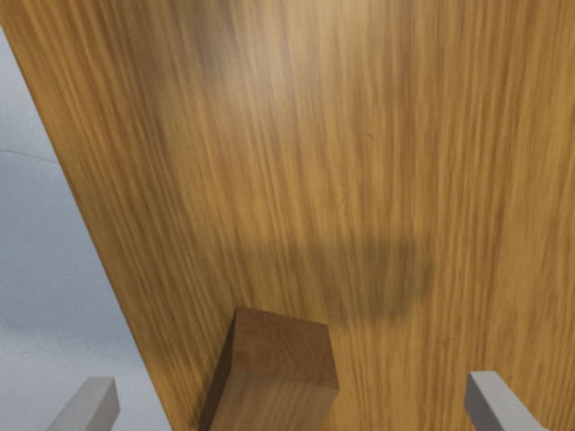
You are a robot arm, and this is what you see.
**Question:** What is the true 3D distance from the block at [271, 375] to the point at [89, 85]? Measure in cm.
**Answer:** around 10.4 centimeters

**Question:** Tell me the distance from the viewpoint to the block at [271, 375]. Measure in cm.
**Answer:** around 13.5 centimeters

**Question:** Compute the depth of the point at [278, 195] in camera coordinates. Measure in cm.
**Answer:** around 13.9 centimeters

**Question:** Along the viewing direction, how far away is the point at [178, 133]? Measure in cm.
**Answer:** around 12.8 centimeters

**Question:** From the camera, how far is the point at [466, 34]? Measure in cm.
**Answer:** around 11.9 centimeters

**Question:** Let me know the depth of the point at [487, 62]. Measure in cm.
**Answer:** around 12.3 centimeters

